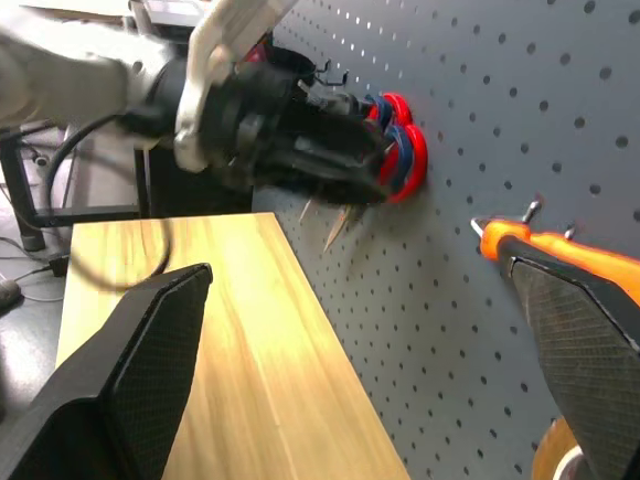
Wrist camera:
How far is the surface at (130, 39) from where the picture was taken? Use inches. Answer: 11.3
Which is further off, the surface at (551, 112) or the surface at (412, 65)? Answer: surface at (412, 65)
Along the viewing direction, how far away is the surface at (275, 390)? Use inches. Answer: 16.4
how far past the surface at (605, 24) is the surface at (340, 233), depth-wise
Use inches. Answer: 10.8
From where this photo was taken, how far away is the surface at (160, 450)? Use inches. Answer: 2.9
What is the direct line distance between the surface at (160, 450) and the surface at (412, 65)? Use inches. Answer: 12.1
